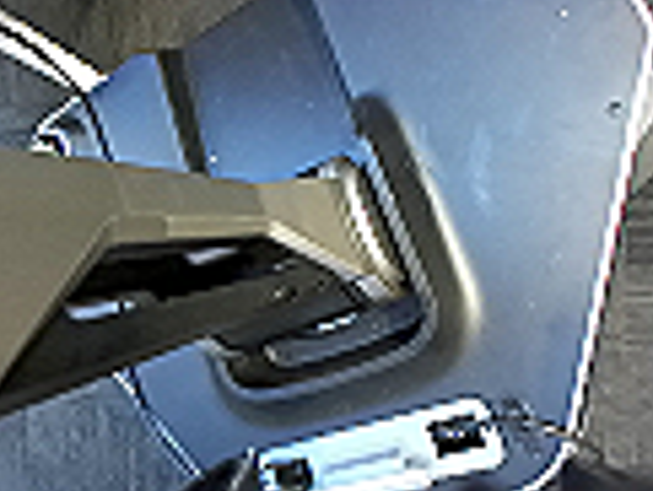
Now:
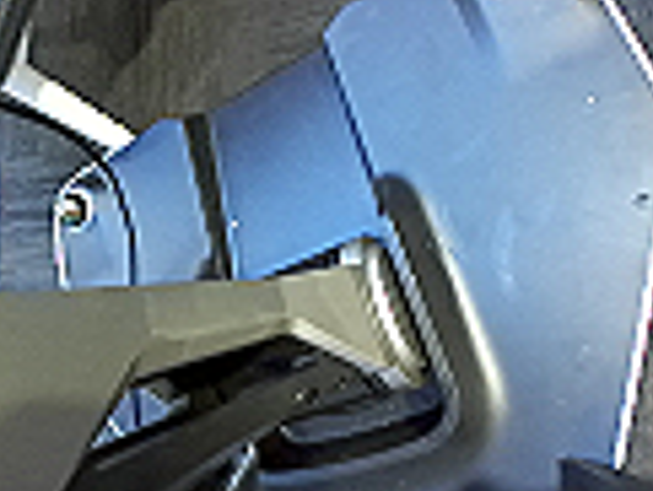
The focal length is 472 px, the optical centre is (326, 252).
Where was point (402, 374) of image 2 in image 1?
[379, 283]
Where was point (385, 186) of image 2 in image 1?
[364, 106]
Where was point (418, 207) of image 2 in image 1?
[396, 127]
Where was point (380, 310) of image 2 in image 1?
[358, 223]
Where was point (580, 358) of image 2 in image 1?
[551, 265]
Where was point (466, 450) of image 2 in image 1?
[444, 358]
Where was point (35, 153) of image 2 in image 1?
[8, 104]
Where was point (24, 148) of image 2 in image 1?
out of view
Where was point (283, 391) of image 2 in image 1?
[262, 287]
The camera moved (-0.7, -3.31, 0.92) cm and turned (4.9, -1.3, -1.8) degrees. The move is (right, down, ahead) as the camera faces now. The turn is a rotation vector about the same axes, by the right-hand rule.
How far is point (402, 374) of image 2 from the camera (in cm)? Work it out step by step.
Same point in image 1: (379, 283)
Lens distortion: small
Without the rotation = (379, 283) rotated by (-4.9, 1.3, 1.8) degrees = (389, 326)
Shift in y = 326 − 374 = -48 px
Pixels from centre = 326 − 252 = 74 px
Depth = (focal length × move down − pixels from centre × move ahead) ÷ shift = (472 × (-3.31) − 74 × 0.92) ÷ (-48) = (-1562.32 − 68.08) ÷ (-48) = -1630.4 ÷ (-48) = 34.0 cm
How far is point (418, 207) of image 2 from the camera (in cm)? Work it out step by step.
Same point in image 1: (396, 127)
Lens distortion: small
Without the rotation = (396, 127) rotated by (-4.9, 1.3, 1.8) degrees = (409, 171)
Shift in y = 171 − 207 = -36 px
Pixels from centre = 171 − 252 = -81 px
Depth = (focal length × move down − pixels from centre × move ahead) ÷ shift = (472 × (-3.31) − (-81) × 0.92) ÷ (-36) = (-1562.32 − (-74.52)) ÷ (-36) = -1487.8 ÷ (-36) = 41.3 cm
